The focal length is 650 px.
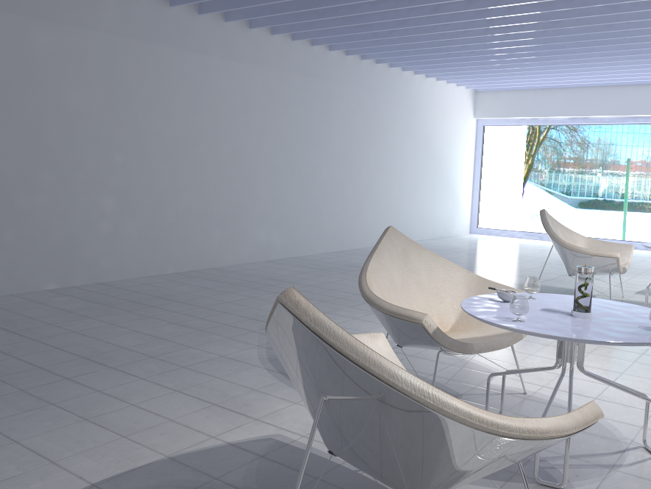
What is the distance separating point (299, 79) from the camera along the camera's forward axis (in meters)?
7.43

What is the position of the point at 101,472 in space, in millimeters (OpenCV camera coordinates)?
(-753, 766, 2190)

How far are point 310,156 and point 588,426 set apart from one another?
6.35m

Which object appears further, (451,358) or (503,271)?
(503,271)

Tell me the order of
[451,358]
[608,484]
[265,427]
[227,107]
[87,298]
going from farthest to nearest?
[227,107] → [87,298] → [451,358] → [265,427] → [608,484]

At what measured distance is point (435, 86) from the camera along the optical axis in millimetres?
10064

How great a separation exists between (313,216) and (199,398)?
511 centimetres

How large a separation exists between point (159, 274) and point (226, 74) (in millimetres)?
2104

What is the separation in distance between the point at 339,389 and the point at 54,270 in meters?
4.28

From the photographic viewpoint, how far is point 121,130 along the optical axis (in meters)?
5.60

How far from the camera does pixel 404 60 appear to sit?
8.41 metres

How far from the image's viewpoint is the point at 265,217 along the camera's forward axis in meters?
7.20

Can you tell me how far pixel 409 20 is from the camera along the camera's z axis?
6.39m

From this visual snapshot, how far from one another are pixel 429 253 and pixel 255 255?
3.90 metres

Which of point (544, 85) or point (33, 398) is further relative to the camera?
point (544, 85)

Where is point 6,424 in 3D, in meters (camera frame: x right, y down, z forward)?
(-1.25, 0.71, 2.54)

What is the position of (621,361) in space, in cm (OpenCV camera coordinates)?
(171, 68, 381)

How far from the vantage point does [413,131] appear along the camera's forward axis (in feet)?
31.7

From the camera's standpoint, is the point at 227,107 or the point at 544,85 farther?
the point at 544,85

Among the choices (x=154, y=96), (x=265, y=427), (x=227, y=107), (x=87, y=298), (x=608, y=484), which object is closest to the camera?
(x=608, y=484)

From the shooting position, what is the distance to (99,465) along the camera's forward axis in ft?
7.36

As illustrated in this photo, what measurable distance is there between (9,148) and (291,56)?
3453 millimetres

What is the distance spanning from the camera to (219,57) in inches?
253
